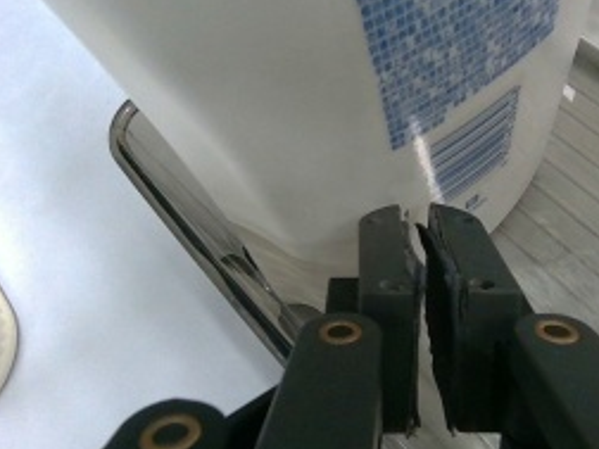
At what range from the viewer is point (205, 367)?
0.17 metres

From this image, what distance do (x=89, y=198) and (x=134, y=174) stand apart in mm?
19

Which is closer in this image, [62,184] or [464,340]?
[464,340]

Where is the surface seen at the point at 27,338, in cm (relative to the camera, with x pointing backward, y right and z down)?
(-19.1, -9.2, 3.9)

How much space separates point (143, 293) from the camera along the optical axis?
18.7 centimetres

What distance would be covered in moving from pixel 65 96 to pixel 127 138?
0.134ft

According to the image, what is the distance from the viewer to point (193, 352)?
0.17 metres

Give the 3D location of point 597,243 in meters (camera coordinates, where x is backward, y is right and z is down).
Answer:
(-0.153, 0.095, 0.006)

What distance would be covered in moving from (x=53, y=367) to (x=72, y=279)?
0.03 metres

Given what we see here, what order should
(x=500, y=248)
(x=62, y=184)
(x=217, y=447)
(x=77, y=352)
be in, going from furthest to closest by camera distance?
(x=62, y=184) > (x=77, y=352) > (x=500, y=248) > (x=217, y=447)

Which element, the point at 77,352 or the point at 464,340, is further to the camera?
the point at 77,352

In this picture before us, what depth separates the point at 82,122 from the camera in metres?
0.23

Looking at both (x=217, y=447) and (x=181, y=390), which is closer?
(x=217, y=447)

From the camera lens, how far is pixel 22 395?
0.18 m

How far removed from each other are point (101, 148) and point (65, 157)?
0.049ft

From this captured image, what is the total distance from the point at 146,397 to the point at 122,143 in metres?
0.10

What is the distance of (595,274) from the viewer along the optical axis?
0.15m

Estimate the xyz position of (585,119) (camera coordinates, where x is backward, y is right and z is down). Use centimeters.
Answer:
(-17.0, 10.1, -3.7)

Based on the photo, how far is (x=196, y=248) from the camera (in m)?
0.19

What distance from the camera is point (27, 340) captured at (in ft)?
0.62

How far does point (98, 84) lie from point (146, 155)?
1.88 inches

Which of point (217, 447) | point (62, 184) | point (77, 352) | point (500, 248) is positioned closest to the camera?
point (217, 447)

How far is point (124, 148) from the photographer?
213 mm
